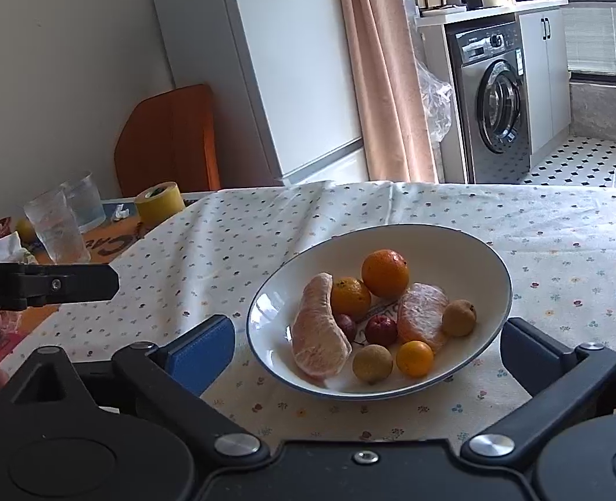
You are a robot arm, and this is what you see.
1. what is distance of the spot at pixel (362, 56) to the camera
A) 78.3 cm
B) 191.5 cm
C) 50.1 cm
D) 122.5 cm
D
2. Depth estimate for the bowl at (492, 262), please.
A) 52.9 cm
B) 19.9 cm
C) 12.2 cm
D) 32.4 cm
D
3. How far is the small red fruit at (381, 329) from the brownish round fruit at (459, 317)?
A) 2.8 cm
B) 5.9 cm
B
4. Let me know the depth of the long peeled pomelo wedge at (319, 335).
A) 31.0 cm
B) 54.9 cm
C) 171.7 cm
D) 97.1 cm
A
5. In this picture, how far from the camera is the bigger orange at (385, 273)?
A) 17.5 cm
B) 35.4 cm
C) 71.7 cm
B
6. Which is at less depth: the brownish round fruit at (459, 317) or the spot at pixel (393, 175)?
A) the brownish round fruit at (459, 317)
B) the spot at pixel (393, 175)
A
